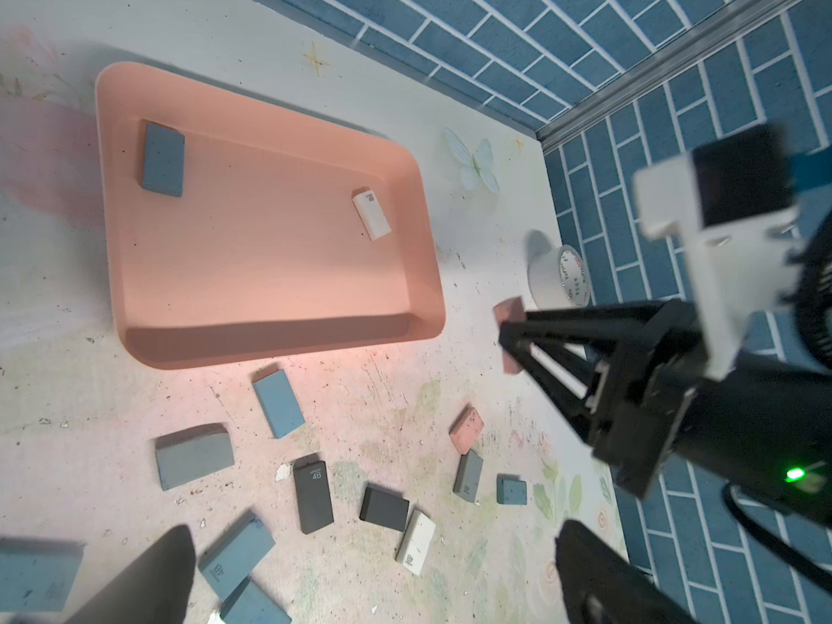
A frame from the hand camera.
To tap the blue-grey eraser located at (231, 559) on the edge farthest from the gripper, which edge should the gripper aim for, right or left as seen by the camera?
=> left
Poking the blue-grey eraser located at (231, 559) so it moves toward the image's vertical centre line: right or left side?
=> left
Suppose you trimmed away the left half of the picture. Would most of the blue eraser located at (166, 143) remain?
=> no
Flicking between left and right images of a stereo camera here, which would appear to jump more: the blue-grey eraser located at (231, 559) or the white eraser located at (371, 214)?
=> the blue-grey eraser
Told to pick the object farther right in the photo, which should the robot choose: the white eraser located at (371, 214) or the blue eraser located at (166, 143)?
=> the white eraser
